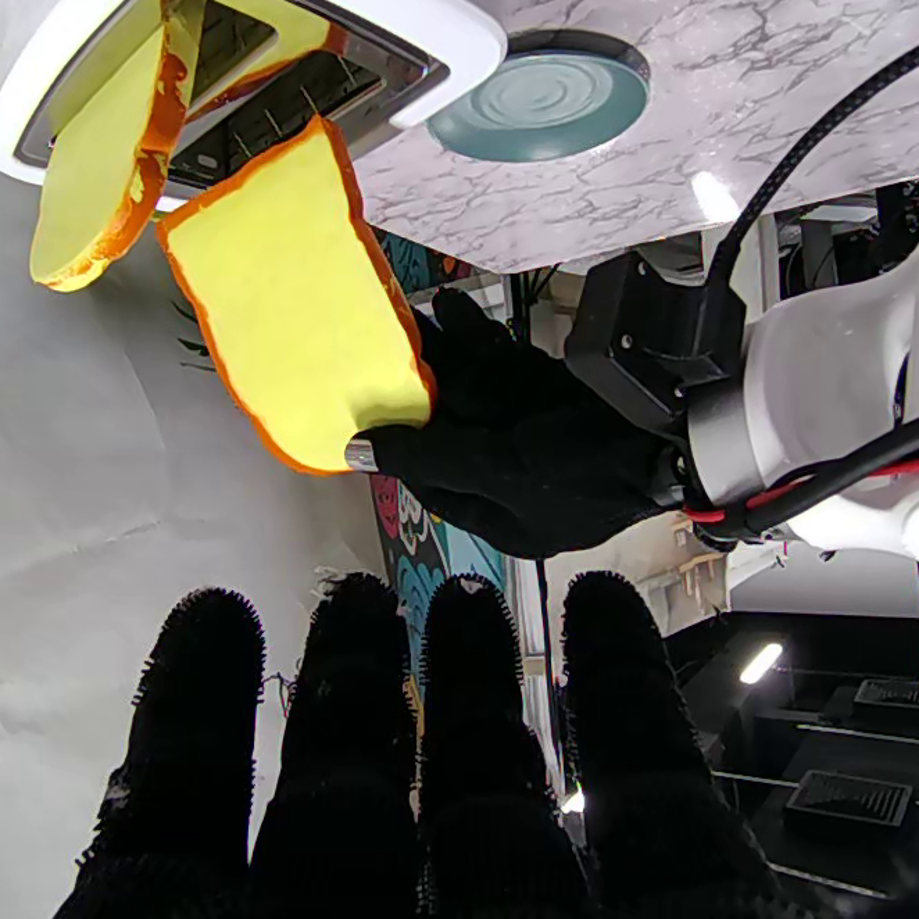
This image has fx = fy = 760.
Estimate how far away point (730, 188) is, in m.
0.880
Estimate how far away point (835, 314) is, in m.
0.224
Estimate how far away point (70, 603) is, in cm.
76.5
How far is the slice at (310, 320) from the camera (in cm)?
30.0
